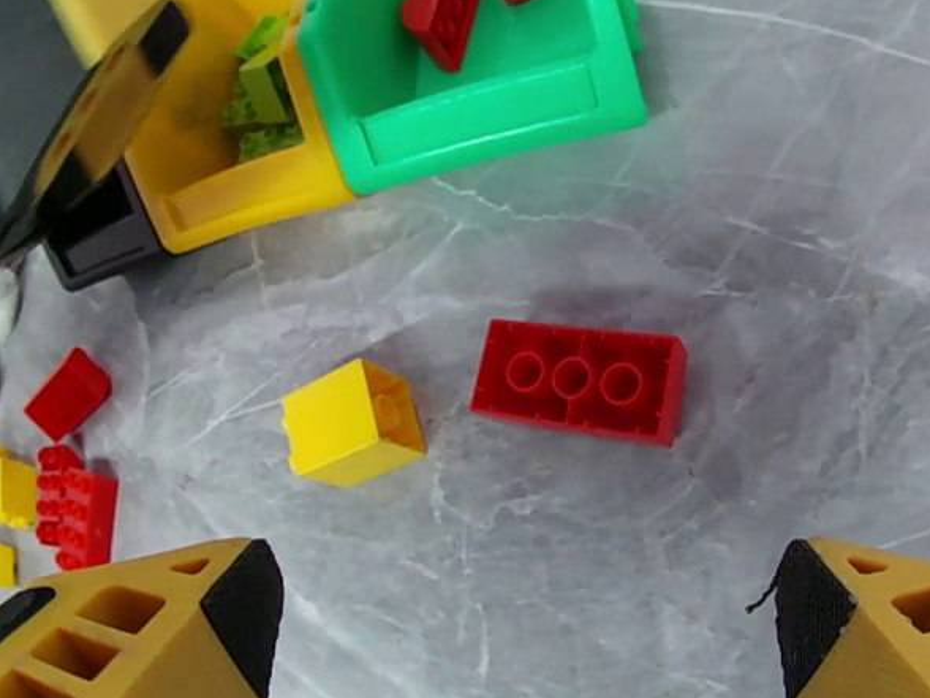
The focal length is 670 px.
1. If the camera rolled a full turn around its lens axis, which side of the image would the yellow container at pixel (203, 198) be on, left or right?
left
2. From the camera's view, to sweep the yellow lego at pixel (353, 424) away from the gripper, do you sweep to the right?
no
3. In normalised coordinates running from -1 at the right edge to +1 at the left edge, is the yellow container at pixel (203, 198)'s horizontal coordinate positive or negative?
positive
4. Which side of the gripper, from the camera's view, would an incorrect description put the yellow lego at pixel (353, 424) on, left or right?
right
